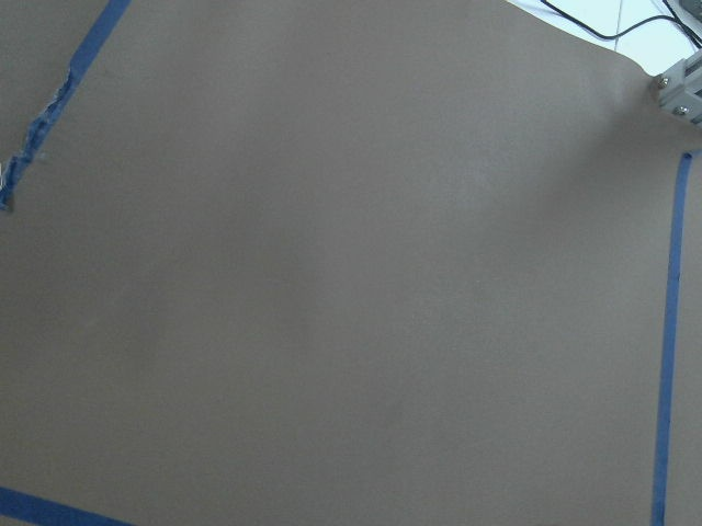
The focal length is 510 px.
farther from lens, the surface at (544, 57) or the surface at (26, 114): The surface at (544, 57).
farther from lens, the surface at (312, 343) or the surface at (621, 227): The surface at (621, 227).
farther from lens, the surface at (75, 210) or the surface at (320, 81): The surface at (320, 81).
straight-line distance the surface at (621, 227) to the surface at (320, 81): 8.9 in.
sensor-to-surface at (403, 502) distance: 10.2 in.
